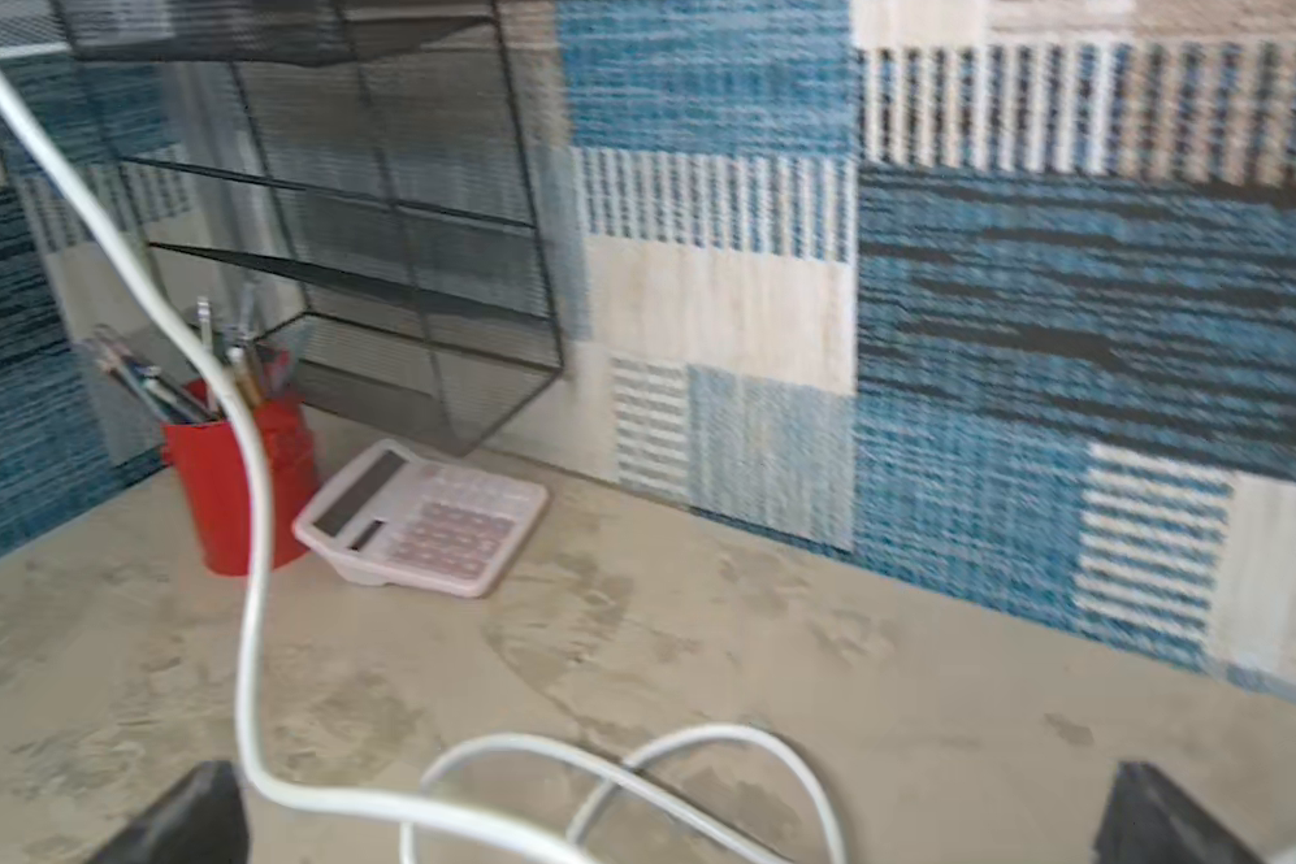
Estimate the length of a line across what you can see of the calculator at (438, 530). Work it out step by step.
Actual span ≈ 15.2 cm
Endpoints: (318, 494), (514, 553)
Span in pixels = √((514 − 318)² + (553 − 494)²) = 205 px
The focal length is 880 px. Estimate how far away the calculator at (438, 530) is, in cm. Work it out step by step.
Distance = focal length × actual span ÷ span in pixels = 880 × 15.2 ÷ 205 = 65.2 cm
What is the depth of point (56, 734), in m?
0.513
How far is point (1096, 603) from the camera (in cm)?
52.7
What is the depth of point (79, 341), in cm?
78.3
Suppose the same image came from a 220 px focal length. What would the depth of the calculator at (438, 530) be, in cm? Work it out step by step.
Distance = focal length × actual span ÷ span in pixels = 220 × 15.2 ÷ 205 = 16.3 cm
